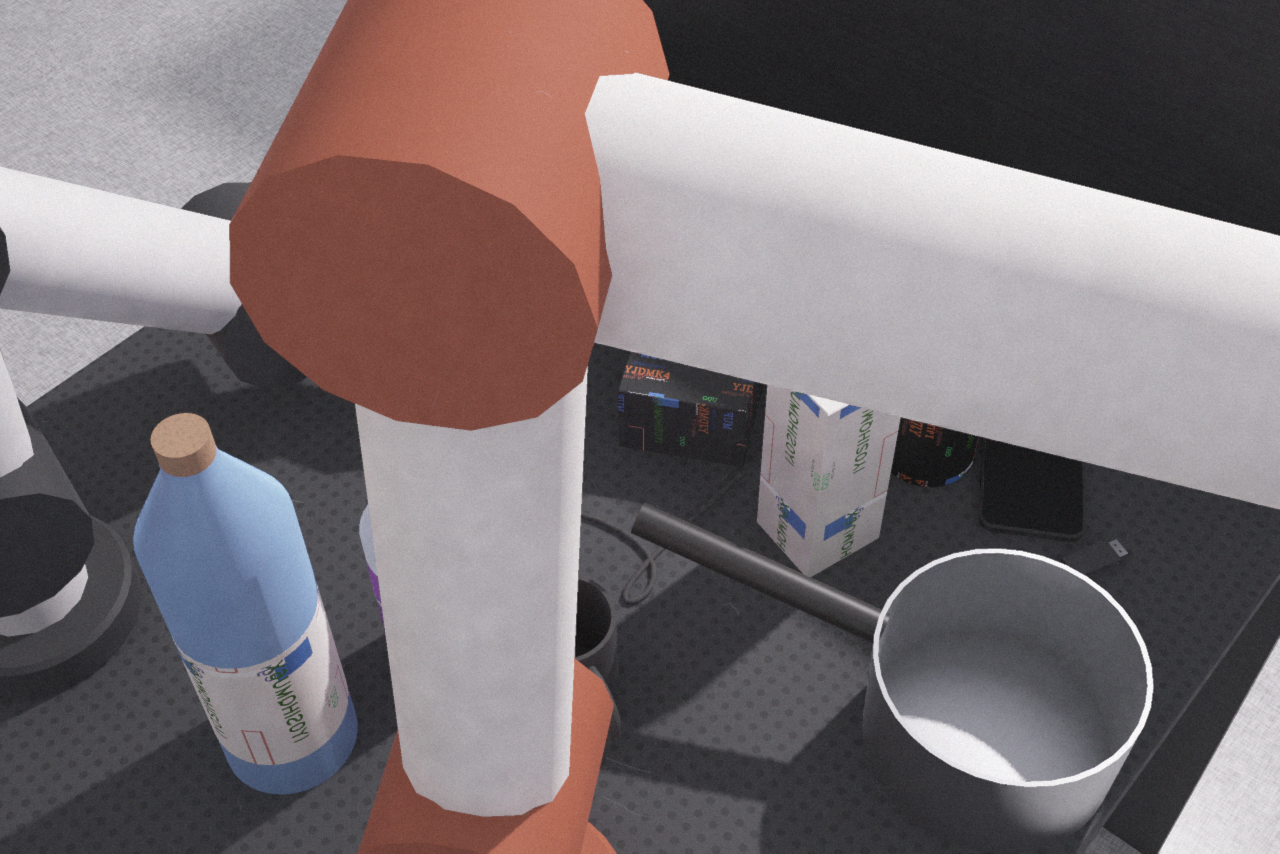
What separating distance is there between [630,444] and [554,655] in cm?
54.1

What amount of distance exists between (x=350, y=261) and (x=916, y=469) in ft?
2.524

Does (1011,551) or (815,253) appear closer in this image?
(815,253)

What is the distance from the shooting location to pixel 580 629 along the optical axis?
1.051 m

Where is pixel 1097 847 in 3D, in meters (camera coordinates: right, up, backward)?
(0.509, -0.468, -1.714)

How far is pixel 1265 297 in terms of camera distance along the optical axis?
1.485 feet

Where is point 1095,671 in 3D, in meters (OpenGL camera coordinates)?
(0.303, -0.162, -1.023)

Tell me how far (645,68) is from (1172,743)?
1.269m

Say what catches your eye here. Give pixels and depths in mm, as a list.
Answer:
- box (823,476): 1018 mm
- plug (1095,558): 1103 mm

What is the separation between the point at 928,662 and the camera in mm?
1056

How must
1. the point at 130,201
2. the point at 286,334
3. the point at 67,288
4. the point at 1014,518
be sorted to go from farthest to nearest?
the point at 1014,518, the point at 130,201, the point at 67,288, the point at 286,334

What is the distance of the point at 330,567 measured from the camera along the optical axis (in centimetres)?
111.8

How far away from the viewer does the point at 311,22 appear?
2737 mm

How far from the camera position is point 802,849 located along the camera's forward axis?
973 millimetres

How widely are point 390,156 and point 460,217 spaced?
2.4 cm

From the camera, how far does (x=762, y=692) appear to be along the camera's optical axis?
104.7 cm

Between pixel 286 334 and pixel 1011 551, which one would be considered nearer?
pixel 286 334

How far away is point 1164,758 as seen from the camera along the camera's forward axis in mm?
1574
